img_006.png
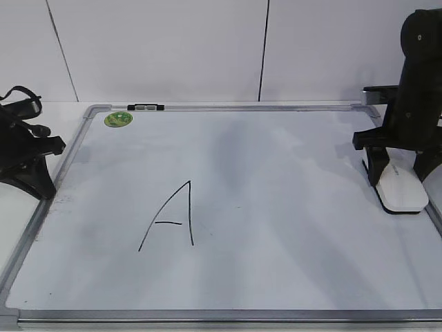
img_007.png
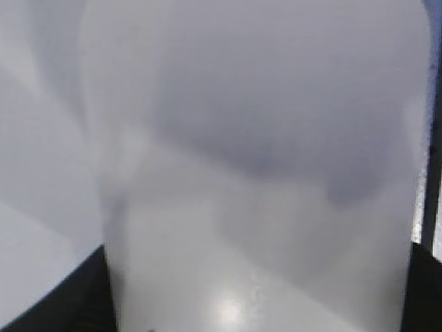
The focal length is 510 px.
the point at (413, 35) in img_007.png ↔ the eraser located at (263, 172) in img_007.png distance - 1.4in
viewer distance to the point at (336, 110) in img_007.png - 3.6in
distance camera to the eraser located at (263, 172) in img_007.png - 3.8in
